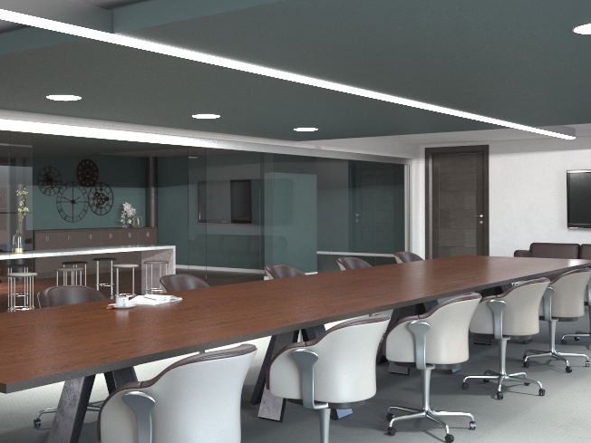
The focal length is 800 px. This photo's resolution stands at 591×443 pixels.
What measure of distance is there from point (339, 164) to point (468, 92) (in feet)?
17.5

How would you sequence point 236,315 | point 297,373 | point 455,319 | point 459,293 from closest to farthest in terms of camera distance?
1. point 297,373
2. point 236,315
3. point 455,319
4. point 459,293

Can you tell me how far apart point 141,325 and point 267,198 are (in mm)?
6199

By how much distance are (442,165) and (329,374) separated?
964 centimetres

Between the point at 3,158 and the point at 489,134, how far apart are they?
678 centimetres

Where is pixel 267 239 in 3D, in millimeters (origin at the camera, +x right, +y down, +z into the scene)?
(-336, 218, 9703)

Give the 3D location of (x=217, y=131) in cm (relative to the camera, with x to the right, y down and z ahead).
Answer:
(-83, -96, 858)

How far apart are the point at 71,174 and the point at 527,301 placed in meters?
10.9

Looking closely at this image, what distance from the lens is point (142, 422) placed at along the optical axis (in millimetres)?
2652

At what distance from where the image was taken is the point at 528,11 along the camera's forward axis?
131 inches

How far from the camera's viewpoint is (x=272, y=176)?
9.76 metres

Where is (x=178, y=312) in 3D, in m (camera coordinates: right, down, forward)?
(-0.59, 0.45, 4.01)

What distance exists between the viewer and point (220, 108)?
6501 millimetres

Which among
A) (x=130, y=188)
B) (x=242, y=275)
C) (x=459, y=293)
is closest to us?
(x=459, y=293)

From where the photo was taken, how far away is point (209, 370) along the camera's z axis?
8.56ft

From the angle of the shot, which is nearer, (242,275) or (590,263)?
(590,263)

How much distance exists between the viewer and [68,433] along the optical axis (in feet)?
11.1

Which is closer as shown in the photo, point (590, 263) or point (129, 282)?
point (590, 263)

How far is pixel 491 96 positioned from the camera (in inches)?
235

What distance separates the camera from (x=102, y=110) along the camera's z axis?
21.5 ft

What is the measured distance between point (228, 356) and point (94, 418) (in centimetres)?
235

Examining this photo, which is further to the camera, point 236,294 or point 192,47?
point 236,294

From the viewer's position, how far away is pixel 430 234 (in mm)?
12810
